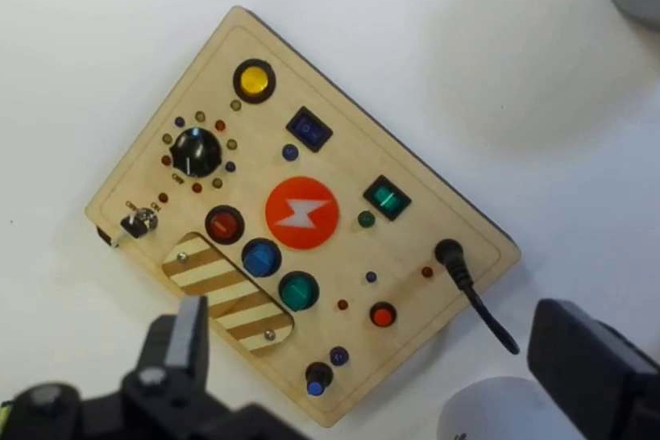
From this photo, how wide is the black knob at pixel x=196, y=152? ~0.028 meters
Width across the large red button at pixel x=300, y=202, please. ~0.039 meters
